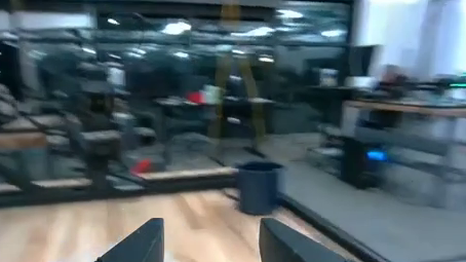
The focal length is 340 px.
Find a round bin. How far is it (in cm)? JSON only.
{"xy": [259, 174], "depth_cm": 62.9}
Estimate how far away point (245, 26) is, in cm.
425.7
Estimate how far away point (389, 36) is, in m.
3.85
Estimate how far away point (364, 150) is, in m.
3.13
